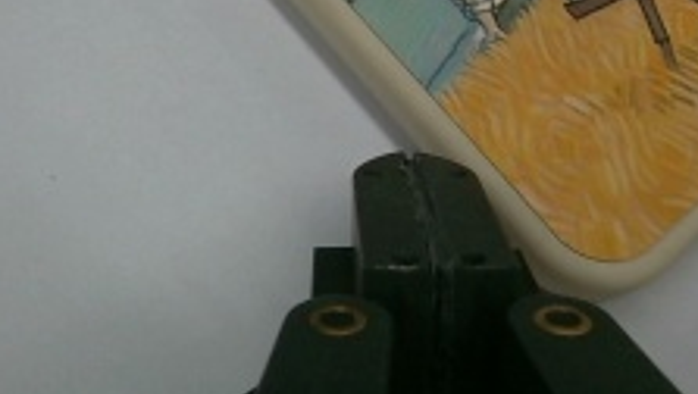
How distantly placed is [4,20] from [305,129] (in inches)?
2.32

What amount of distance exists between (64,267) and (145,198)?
0.055 feet

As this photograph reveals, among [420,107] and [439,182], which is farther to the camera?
[420,107]

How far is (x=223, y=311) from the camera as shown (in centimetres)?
11.1

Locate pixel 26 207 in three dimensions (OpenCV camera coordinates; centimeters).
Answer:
(-5.3, 0.2, 11.2)

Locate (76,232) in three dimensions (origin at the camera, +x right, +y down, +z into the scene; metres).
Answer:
(-0.045, 0.006, 0.112)

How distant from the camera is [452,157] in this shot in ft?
0.375

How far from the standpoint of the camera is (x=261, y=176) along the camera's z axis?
0.119 metres

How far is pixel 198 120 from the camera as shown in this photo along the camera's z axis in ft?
0.397

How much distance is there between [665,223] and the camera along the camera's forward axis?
0.366 feet

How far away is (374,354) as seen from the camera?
0.064m

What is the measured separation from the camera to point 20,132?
0.382ft

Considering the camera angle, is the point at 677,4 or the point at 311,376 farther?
the point at 677,4

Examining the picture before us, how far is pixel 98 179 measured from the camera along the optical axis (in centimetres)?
11.5

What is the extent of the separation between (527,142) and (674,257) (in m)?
0.030

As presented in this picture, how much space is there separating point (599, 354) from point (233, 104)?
0.080 m

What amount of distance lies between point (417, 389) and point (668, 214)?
6.2 cm

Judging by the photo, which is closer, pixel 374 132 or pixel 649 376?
pixel 649 376

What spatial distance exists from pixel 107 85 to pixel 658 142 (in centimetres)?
9.7

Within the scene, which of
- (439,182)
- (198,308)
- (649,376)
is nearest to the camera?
(649,376)

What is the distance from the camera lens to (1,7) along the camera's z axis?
124 millimetres

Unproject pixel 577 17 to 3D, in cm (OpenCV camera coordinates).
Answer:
(4.1, -3.3, 12.2)

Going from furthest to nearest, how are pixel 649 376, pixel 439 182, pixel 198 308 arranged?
pixel 198 308 → pixel 439 182 → pixel 649 376
